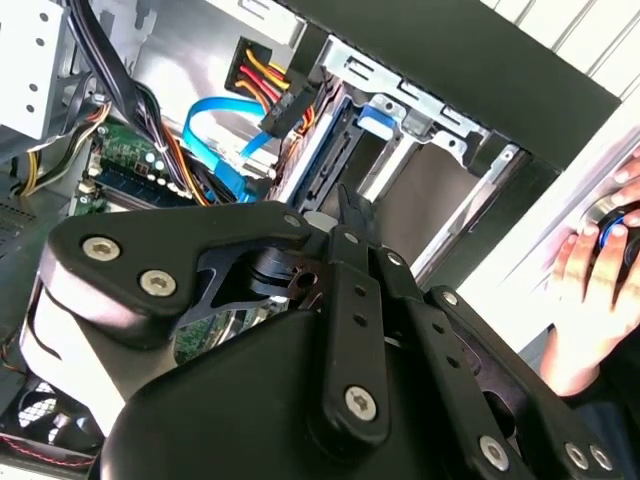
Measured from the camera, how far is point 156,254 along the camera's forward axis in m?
0.080

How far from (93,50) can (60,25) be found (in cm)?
4.0

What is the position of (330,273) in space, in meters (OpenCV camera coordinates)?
(0.003, 0.009, 0.101)

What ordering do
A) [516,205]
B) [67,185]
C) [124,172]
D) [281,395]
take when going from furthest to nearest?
[67,185] → [124,172] → [516,205] → [281,395]

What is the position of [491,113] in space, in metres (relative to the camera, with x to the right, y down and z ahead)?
(0.072, -0.052, 0.165)

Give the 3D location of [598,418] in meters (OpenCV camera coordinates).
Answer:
(0.381, 0.247, 0.534)

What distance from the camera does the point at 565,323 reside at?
42.1cm

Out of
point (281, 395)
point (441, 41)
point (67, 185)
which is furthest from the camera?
point (67, 185)

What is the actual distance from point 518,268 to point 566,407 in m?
0.362

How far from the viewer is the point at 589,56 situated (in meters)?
0.317

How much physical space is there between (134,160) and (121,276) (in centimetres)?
30.4

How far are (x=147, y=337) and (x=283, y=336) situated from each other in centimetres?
2.6

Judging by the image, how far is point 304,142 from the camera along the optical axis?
9.12 inches

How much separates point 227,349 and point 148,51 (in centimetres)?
31.4

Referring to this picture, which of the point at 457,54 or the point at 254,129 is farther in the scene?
the point at 254,129

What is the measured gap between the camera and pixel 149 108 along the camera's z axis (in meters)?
0.262

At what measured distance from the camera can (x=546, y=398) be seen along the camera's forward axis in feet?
0.316

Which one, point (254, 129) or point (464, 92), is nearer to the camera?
point (464, 92)

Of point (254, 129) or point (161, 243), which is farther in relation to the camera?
point (254, 129)

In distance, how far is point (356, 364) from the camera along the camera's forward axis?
0.073 m

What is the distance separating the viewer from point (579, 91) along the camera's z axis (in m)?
0.160

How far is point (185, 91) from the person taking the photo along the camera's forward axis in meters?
0.327

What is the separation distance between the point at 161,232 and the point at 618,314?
16.75 inches
